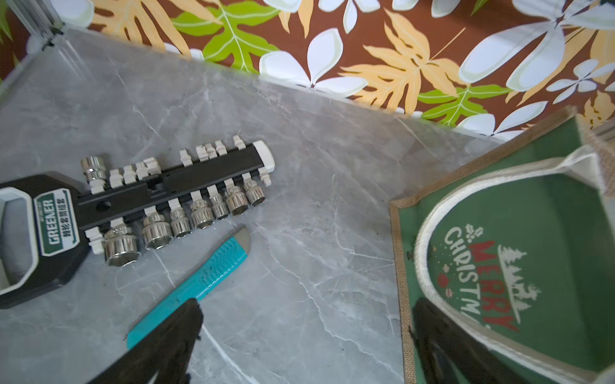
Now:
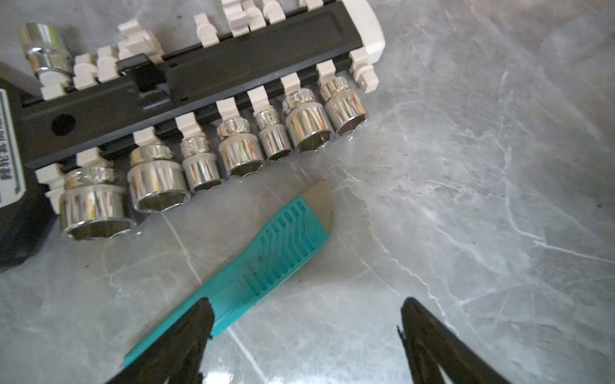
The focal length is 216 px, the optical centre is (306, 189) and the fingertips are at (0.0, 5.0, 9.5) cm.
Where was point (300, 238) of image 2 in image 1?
[232, 257]
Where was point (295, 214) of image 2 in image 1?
[229, 245]
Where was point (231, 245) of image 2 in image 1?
[194, 266]
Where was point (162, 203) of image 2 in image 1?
[156, 245]
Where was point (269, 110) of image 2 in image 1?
[217, 195]
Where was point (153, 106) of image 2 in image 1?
[156, 195]
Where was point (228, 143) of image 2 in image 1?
[196, 212]
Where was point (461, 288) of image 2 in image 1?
[315, 278]
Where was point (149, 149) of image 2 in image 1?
[153, 217]
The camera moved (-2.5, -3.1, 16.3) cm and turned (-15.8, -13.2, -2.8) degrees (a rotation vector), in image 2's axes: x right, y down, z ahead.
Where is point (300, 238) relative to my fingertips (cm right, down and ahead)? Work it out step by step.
In image 1: (232, 257)
Lens distortion: small, but non-square pixels can throw off triangulation
Depth ≈ 13.0 cm
Right of the camera ≈ -0.4 cm
Down from the camera ≈ 2.8 cm
From the fingertips = (right, down, depth) - fingertips = (-0.4, 2.8, 13.0) - (0.0, 5.0, 9.5) = (-0.4, -2.2, 3.5) cm
Would closing now pinch that exact spot? no
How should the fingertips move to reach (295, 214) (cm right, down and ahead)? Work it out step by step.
In image 1: (229, 245)
Lens distortion: small, but non-square pixels can throw off triangulation
Depth ≈ 13.3 cm
Right of the camera = (x - centre x) × depth / focal length = (295 - 306) × 13.3 / 216 = -0.7 cm
Down from the camera = (y - centre y) × depth / focal length = (214 - 189) × 13.3 / 216 = 1.5 cm
From the fingertips = (right, down, depth) - fingertips = (-0.7, 1.5, 13.3) - (0.0, 5.0, 9.5) = (-0.7, -3.5, 3.8) cm
Would closing now pinch that exact spot? no
